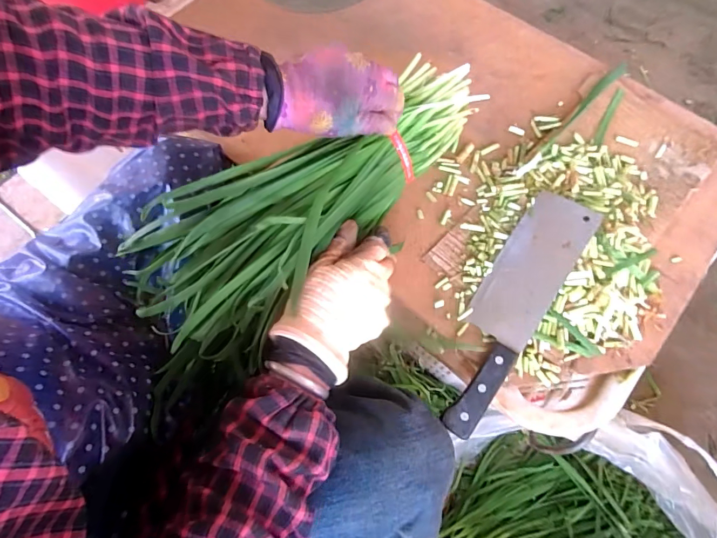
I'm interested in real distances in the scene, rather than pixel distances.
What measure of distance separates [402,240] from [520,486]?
0.501m

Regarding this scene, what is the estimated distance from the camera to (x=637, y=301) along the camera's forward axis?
43.5 cm

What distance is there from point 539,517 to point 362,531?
48.5 centimetres

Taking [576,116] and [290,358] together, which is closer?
[290,358]

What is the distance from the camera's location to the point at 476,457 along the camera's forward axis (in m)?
0.711

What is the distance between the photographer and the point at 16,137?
308 millimetres

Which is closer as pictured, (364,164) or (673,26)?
(364,164)

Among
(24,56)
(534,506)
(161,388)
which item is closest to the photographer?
(24,56)

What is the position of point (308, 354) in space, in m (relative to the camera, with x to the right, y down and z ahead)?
(-0.041, 0.069, 0.335)

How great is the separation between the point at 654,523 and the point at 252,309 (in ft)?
2.482

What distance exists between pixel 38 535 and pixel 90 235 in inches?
11.65

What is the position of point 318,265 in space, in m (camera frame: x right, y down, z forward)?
(-0.036, -0.003, 0.372)

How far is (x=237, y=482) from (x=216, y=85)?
0.975ft

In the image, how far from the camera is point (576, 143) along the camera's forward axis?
49.7cm

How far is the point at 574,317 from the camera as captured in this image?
420 mm

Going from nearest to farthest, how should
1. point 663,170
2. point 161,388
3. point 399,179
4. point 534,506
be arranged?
point 161,388 → point 399,179 → point 663,170 → point 534,506

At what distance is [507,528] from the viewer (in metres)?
0.656

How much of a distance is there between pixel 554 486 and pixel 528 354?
0.412m

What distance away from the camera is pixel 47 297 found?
415 mm

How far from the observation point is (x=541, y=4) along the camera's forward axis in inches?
45.87

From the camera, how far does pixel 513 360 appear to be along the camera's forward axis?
0.406 meters

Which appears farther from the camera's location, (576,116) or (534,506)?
(534,506)

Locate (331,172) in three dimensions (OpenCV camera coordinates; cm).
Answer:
(-2.7, -9.7, 41.2)
